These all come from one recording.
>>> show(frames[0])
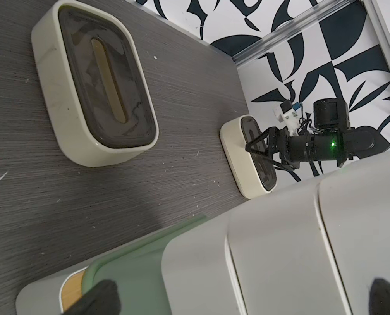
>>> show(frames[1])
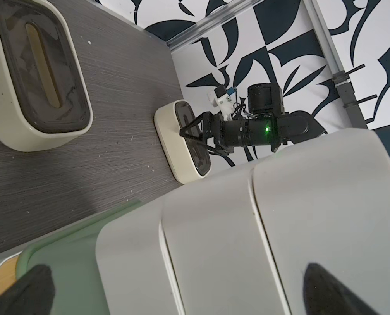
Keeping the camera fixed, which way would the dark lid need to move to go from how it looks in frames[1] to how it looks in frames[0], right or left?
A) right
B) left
A)

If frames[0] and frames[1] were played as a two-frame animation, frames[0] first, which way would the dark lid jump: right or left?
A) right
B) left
B)

